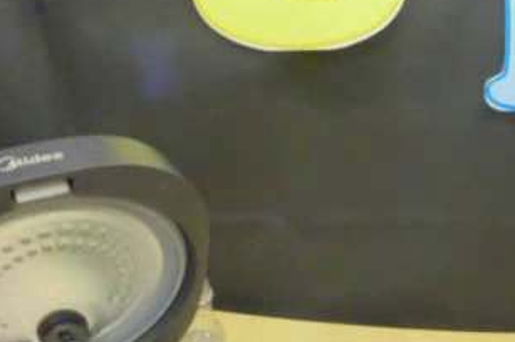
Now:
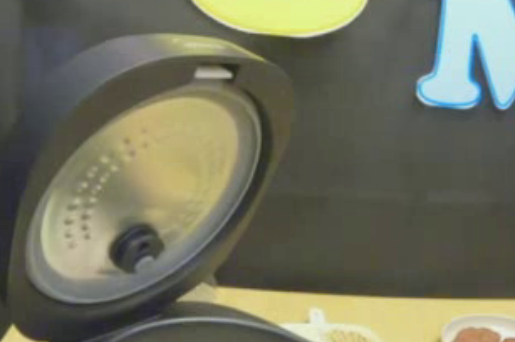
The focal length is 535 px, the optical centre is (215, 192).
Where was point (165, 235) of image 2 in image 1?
[95, 319]
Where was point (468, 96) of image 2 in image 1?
out of view
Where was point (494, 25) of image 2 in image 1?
out of view
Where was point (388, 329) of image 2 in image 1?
out of view
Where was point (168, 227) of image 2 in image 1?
[101, 312]
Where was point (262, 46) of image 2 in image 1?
[295, 62]
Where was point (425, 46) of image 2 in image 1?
[491, 39]
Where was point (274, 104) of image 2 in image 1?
[161, 197]
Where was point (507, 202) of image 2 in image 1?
out of view
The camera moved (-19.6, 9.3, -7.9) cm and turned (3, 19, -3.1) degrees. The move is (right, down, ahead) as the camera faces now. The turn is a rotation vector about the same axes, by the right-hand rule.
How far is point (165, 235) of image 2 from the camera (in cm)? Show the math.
Match in image 1: (95, 319)
Lens distortion: too large to triangulate
Depth by eye: about 44.7 cm
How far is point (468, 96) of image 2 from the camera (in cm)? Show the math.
Match in image 1: out of view, so can't triangulate
Depth by eye: about 83.2 cm
